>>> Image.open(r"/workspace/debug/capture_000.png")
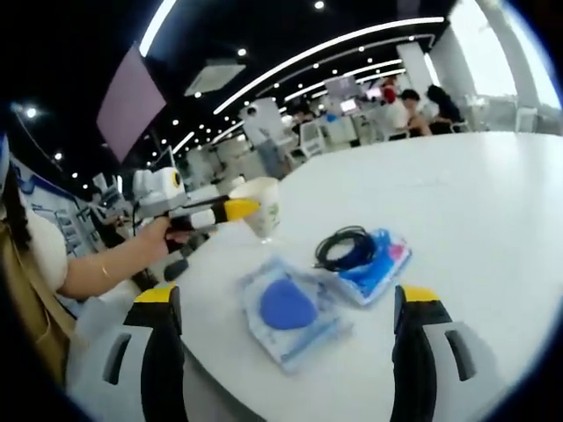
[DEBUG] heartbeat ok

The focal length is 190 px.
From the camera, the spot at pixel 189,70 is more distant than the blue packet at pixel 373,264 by 77 inches.
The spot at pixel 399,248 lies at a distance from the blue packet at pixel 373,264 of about 2 inches.
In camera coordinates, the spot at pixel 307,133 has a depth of 110 inches.
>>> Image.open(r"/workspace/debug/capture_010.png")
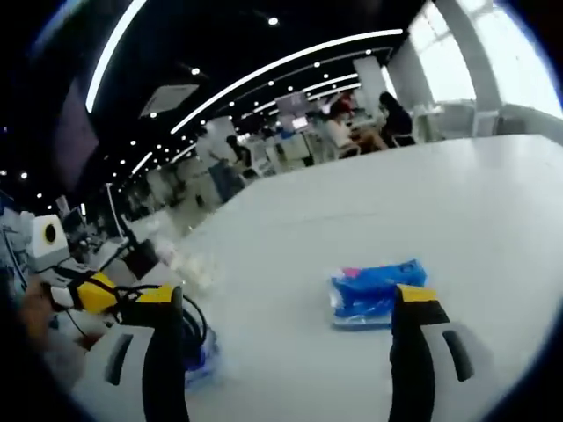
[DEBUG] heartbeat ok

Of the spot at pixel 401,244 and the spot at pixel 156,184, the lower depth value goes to the spot at pixel 401,244.
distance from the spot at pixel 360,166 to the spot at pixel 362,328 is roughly 28 inches
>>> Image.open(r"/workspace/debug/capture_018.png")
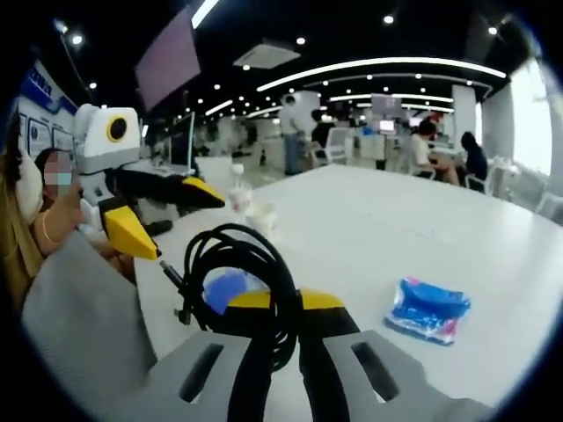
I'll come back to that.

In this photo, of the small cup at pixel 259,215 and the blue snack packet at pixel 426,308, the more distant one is the small cup.
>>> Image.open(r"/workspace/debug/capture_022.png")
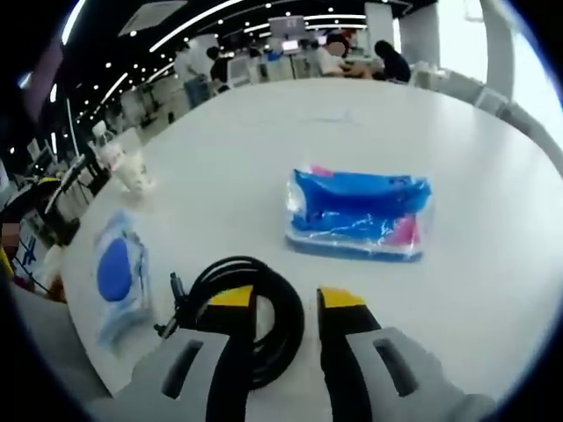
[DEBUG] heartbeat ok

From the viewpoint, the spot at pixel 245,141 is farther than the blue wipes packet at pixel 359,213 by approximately 7 inches.
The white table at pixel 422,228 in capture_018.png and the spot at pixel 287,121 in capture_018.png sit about 136 inches from each other.
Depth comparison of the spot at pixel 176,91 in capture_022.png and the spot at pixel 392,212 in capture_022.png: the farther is the spot at pixel 176,91 in capture_022.png.
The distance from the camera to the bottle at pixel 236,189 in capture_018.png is 17 inches.
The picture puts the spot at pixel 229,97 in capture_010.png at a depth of 173 inches.
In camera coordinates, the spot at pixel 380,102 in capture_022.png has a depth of 17 inches.
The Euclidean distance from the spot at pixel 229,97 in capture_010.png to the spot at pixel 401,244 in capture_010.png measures 215 inches.
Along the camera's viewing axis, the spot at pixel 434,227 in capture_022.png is 6 inches out.
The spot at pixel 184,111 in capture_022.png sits 136 inches from the camera.
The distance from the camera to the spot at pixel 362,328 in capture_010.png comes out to 7 inches.
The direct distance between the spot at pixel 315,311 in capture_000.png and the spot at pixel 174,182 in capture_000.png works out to 11 inches.
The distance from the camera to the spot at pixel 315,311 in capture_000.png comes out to 9 inches.
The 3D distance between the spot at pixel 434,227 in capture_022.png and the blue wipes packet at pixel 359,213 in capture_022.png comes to 4 inches.
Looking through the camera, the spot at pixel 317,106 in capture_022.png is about 17 inches away.
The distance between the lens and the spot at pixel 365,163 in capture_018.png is 159 inches.
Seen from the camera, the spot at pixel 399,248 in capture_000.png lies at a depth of 10 inches.
